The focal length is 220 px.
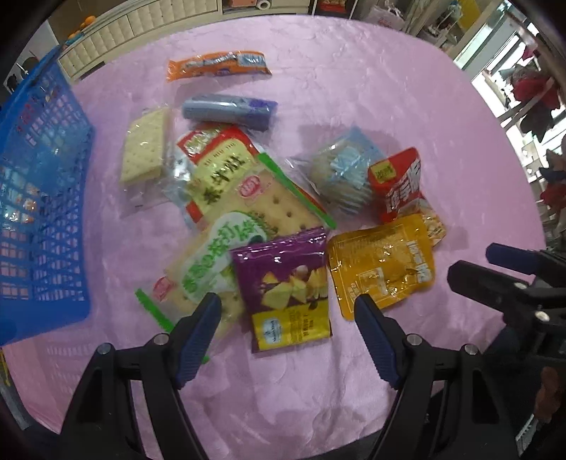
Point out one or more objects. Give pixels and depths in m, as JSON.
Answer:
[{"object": "cracker pack", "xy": [143, 149], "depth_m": 0.122}, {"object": "purple packet", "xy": [287, 280], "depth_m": 0.112}]

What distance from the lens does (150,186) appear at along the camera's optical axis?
128 millimetres

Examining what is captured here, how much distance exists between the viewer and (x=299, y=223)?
11.7cm

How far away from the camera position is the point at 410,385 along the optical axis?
0.160 feet

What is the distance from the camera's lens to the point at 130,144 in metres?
0.12

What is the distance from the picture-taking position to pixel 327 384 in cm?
11.7

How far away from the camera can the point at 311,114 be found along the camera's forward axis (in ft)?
0.50

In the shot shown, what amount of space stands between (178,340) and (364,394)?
0.432 feet

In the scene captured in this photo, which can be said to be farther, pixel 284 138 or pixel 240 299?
pixel 284 138

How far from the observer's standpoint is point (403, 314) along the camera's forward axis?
136 mm

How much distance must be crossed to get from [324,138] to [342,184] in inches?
1.85

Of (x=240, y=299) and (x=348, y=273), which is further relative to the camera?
(x=348, y=273)

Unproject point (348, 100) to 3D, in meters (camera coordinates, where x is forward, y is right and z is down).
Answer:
(0.162, 0.056, -0.124)

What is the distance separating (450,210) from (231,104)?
0.671ft

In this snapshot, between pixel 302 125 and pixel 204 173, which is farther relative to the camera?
pixel 302 125

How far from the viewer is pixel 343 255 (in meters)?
0.14

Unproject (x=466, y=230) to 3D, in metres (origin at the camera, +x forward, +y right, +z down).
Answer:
(0.155, 0.172, -0.006)

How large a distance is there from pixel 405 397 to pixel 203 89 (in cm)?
23.7
